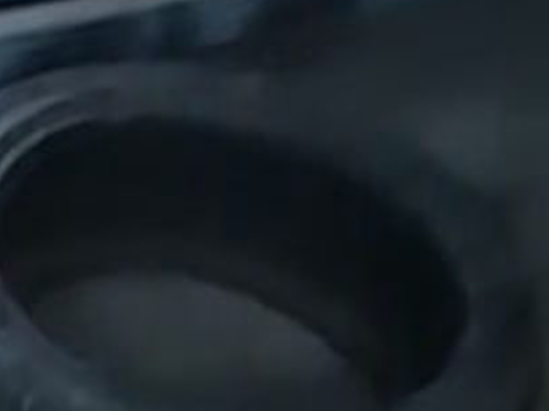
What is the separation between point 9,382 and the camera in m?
1.35

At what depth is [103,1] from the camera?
1.69m

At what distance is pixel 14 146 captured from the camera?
158.5 centimetres

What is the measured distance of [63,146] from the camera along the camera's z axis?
165.8 cm

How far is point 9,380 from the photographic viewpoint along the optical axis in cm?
134.6

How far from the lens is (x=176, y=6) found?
1.69m

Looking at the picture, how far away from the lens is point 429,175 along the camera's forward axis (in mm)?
1727

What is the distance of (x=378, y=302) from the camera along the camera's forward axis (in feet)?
5.92
